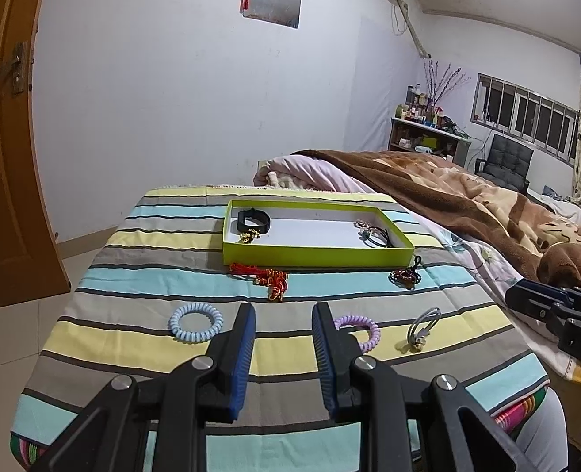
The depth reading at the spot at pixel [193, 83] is 1136 mm.
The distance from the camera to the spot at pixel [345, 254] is 361 mm.
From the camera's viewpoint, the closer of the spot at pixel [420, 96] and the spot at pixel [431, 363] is the spot at pixel [431, 363].
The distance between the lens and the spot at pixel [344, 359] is 81 mm.
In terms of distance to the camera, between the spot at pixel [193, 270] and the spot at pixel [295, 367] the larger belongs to the spot at pixel [193, 270].
